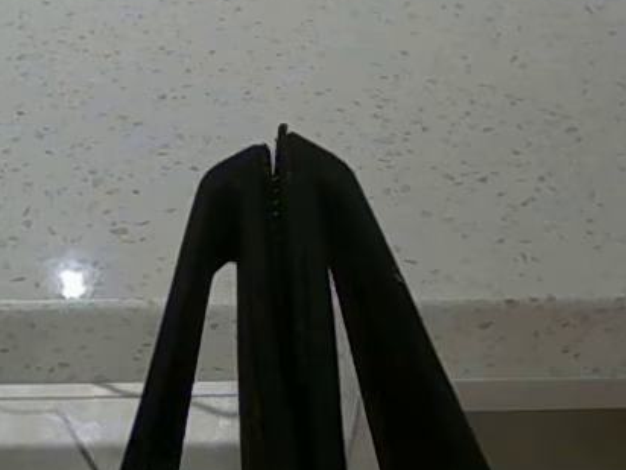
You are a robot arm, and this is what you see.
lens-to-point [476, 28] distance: 413 mm
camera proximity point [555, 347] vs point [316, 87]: point [555, 347]
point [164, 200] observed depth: 324 mm
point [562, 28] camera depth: 417 mm
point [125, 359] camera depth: 298 mm
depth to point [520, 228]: 327 mm
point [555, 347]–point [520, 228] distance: 39 mm
